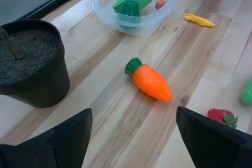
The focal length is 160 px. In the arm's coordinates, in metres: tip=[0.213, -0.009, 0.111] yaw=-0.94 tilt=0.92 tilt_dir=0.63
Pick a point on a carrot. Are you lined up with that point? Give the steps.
Carrot: pixel (151, 82)
Spot straight below the gripper: (127, 150)
Offset right in the picture ≈ 0.038 m
Offset up in the picture ≈ 0.093 m
Picture right, in the arm's axes = (cos(yaw), sin(yaw)) = (cos(-0.94), sin(-0.94)) = (0.590, -0.808)
Picture up, in the arm's axes = (-sin(yaw), cos(yaw)) = (0.808, 0.590)
Move = offset right × picture right + offset up × picture up = 0.038 × (0.590, -0.808) + 0.093 × (0.808, 0.590) = (0.098, 0.024) m
Target = tip + move = (0.213, -0.009) + (0.098, 0.024) = (0.311, 0.015) m
Length of the move = √(0.098² + 0.024²) = 0.101 m
Lined up (within 0.02 m)? 0.101 ≥ 0.02, so no
